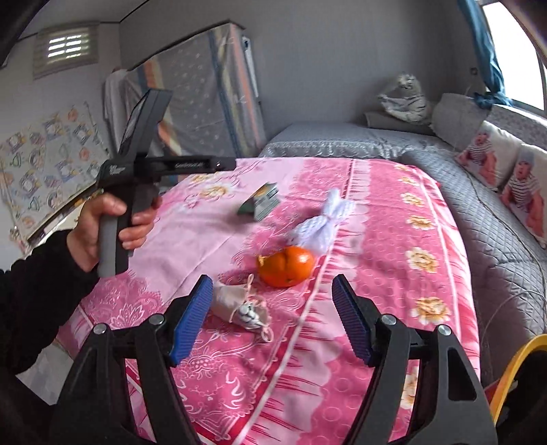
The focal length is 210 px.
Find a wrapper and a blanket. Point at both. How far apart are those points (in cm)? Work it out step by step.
Wrapper: pixel (261, 200), depth ≈ 35.6 cm
Blanket: pixel (393, 239), depth ≈ 27.1 cm
Difference in the image plane ≈ 20.5 cm
Depth difference = 35.6 − 27.1 = 8.5 cm
Straight-line distance = √(difference in the image plane² + depth difference²) = √(20.5² + 8.5²) = 22.2 cm
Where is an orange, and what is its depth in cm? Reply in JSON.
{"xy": [285, 265], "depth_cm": 23.5}
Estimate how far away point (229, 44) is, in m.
1.317
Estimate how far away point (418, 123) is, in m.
1.477
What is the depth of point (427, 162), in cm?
86.2
